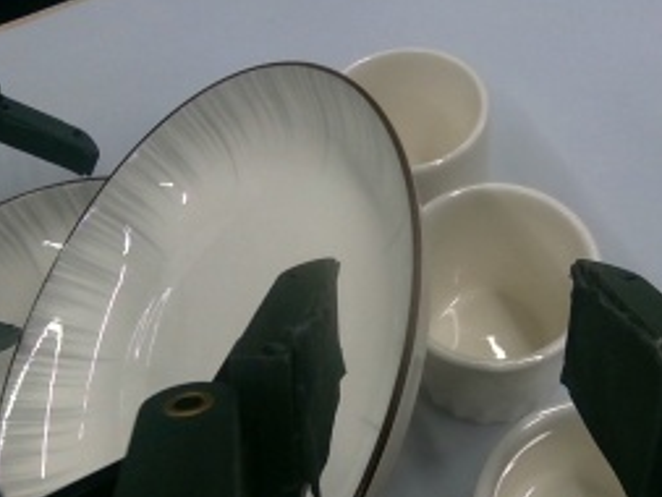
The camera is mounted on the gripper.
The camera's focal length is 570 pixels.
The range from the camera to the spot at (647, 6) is 11.7 inches.
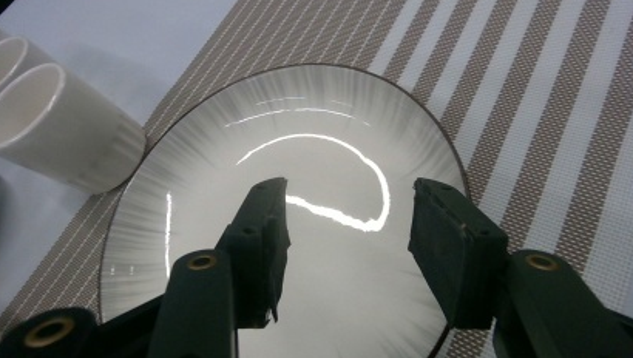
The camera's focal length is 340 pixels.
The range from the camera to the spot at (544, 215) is 5.9 inches.
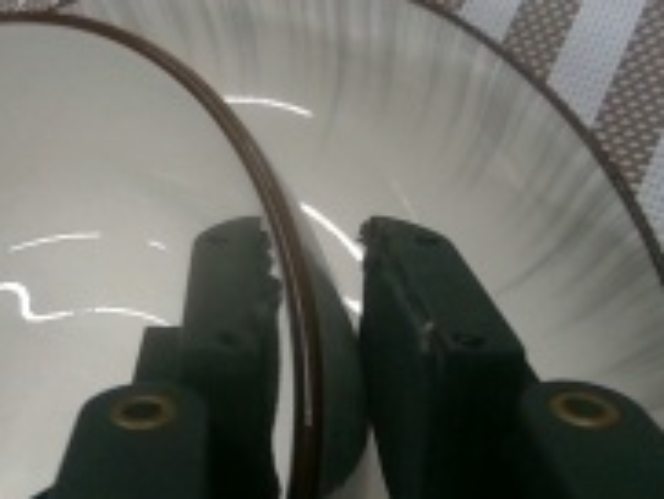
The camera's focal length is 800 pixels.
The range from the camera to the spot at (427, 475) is 3.0 inches.
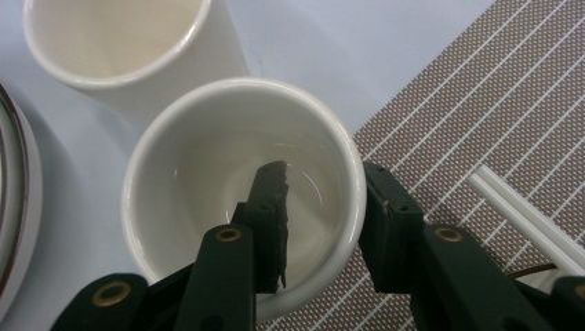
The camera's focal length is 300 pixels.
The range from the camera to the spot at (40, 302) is 5.6 inches.
